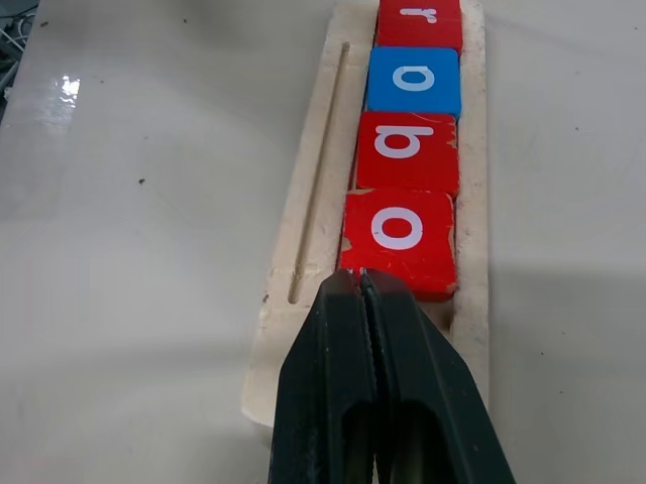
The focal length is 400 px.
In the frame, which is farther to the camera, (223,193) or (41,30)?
(41,30)

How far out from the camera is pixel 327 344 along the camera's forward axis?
6.7 cm

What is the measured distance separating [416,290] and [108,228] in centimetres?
10.0

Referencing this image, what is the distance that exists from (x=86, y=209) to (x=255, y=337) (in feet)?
0.25

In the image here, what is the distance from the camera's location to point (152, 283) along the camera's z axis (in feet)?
0.40

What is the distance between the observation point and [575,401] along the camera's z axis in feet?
0.32

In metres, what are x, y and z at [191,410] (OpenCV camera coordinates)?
(-0.033, 0.044, 0.103)

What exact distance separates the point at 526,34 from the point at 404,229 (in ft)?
0.35

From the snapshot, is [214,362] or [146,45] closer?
[214,362]

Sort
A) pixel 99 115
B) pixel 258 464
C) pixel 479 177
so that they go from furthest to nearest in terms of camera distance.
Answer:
pixel 99 115 > pixel 479 177 > pixel 258 464

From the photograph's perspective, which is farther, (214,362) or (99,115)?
(99,115)

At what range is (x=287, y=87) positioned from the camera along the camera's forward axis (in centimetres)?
15.2

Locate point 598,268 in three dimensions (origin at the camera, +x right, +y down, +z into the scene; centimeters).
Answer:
(7.9, 0.7, 11.1)

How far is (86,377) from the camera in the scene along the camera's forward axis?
10.9cm

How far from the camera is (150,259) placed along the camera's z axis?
124 millimetres

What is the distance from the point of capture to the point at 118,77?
16.1 centimetres

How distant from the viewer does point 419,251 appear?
0.10 m

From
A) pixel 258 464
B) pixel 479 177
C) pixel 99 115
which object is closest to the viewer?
pixel 258 464

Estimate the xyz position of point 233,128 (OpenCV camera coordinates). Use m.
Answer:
(-0.031, -0.042, 0.145)

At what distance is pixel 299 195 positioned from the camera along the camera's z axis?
0.13 metres

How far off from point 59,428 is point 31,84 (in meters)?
0.14

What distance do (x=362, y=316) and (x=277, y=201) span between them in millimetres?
65

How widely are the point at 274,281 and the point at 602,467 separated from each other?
9.0cm
